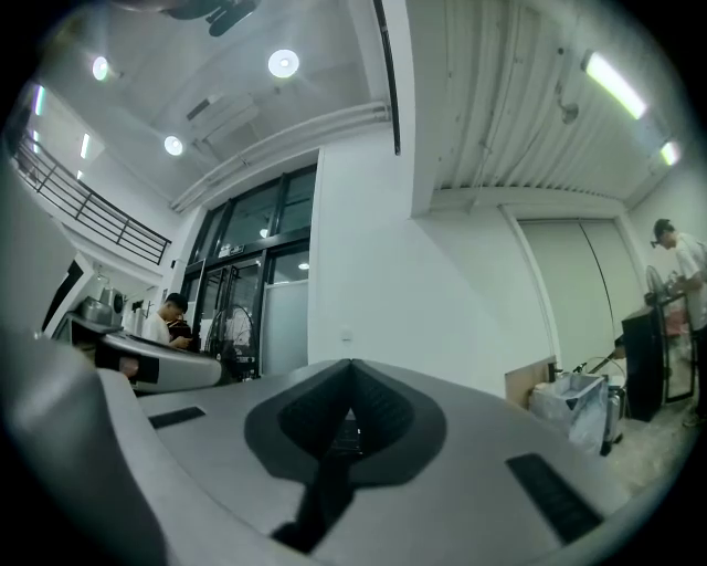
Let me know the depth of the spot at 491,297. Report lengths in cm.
About 122.4 cm.
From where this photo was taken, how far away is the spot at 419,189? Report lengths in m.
About 1.345 m.
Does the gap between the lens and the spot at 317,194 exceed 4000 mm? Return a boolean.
False
